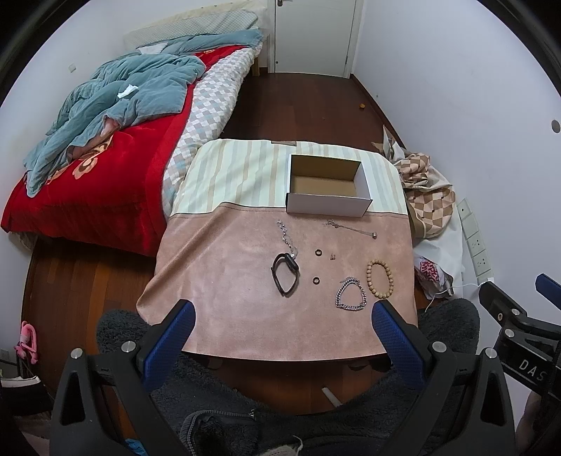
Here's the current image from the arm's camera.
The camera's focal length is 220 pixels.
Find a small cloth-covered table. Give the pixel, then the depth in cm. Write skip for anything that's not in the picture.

x=224, y=281, 40.2 cm

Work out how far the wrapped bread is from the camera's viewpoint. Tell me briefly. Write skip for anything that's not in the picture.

skip

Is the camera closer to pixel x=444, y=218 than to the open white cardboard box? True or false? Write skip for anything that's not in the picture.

false

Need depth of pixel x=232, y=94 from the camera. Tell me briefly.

Pixel x=232, y=94 has a depth from the camera of 78.2 cm.

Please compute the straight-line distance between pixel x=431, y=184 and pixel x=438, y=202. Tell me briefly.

Going straight from pixel x=431, y=184 to pixel x=438, y=202 covers 9.8 cm.

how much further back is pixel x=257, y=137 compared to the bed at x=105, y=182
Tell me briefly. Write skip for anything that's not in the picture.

In this image, pixel x=257, y=137 is behind the bed at x=105, y=182 by roughly 81.6 cm.

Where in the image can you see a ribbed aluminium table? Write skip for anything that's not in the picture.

skip

